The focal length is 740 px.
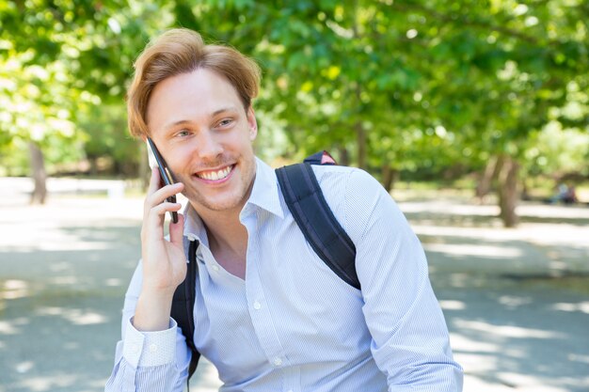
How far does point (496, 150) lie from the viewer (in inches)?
666

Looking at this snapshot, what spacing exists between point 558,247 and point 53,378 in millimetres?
14110

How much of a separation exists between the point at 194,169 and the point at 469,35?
20.1 feet

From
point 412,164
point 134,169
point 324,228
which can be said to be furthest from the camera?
point 134,169

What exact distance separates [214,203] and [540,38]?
26.3ft

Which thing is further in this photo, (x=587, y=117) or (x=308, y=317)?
(x=587, y=117)

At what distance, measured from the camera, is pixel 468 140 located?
53.3ft

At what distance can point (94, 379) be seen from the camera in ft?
19.4

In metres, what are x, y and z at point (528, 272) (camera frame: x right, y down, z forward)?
(4.14, 1.35, 13.07)

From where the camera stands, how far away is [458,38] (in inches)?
303

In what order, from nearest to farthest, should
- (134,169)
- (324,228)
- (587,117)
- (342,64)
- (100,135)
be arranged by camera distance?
(324,228), (342,64), (587,117), (100,135), (134,169)

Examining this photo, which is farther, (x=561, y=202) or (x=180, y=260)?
(x=561, y=202)

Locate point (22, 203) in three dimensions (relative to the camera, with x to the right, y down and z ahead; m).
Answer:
(-11.59, 0.32, 31.38)

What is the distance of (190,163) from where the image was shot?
229cm

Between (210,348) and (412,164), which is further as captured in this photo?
(412,164)

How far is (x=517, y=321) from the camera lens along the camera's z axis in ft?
28.0

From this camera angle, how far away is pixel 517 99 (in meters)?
12.5

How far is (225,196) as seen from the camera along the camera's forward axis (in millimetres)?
2254

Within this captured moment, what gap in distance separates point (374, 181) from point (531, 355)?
5.32 m

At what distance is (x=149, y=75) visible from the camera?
2221mm

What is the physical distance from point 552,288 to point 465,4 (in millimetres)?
4548

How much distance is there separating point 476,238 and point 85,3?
13874 millimetres

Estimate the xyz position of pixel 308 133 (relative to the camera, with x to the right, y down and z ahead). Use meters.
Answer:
(0.31, -1.39, 16.55)
